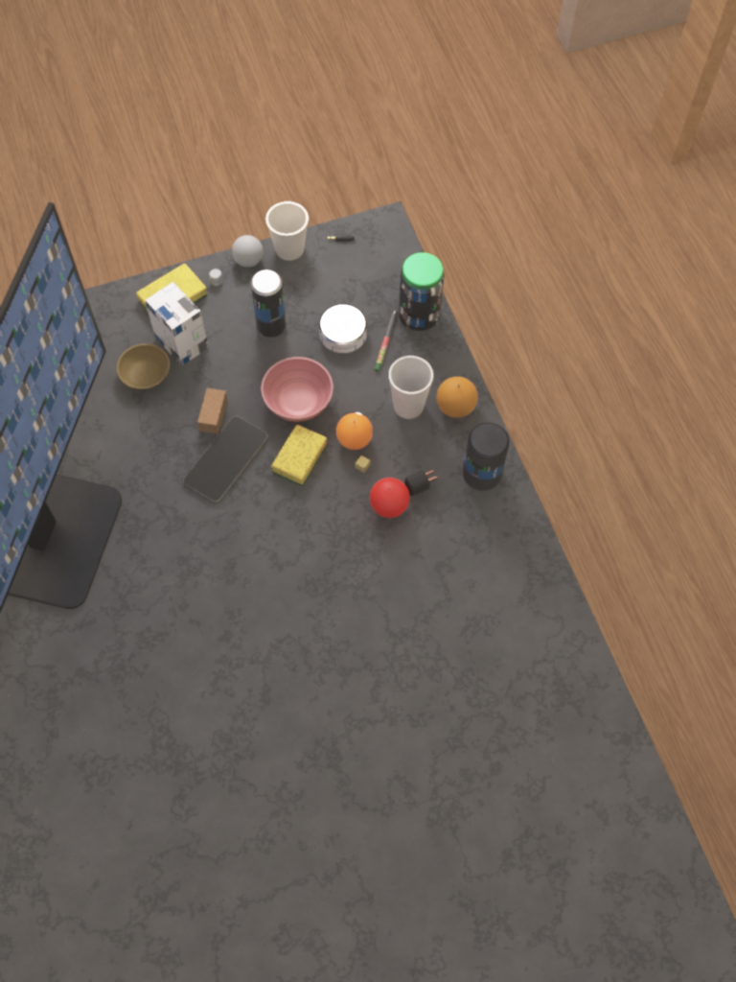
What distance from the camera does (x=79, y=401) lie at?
1884 mm

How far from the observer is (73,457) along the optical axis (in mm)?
1994

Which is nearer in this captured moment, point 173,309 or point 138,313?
point 173,309

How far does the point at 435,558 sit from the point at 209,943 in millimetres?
675

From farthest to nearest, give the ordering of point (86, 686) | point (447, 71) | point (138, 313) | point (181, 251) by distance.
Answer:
point (447, 71) > point (181, 251) > point (138, 313) > point (86, 686)

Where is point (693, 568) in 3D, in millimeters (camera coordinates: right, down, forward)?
(724, 172, 2619)

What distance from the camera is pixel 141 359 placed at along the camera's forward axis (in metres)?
2.08

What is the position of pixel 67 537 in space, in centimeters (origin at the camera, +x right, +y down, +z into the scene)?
(-49.0, 7.6, 191.8)

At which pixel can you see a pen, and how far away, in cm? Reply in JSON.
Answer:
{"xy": [385, 341], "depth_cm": 209.0}

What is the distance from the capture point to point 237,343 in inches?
82.57

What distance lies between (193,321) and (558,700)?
2.848ft

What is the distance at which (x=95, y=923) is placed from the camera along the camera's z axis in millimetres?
1668

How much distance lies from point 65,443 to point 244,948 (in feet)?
2.65

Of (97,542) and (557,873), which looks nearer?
(557,873)

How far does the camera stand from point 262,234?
3018 millimetres

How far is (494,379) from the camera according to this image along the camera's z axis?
9.290 ft

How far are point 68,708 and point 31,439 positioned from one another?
417 millimetres

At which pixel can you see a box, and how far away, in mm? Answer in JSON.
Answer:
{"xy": [177, 323], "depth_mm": 1978}

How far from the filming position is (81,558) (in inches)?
74.89
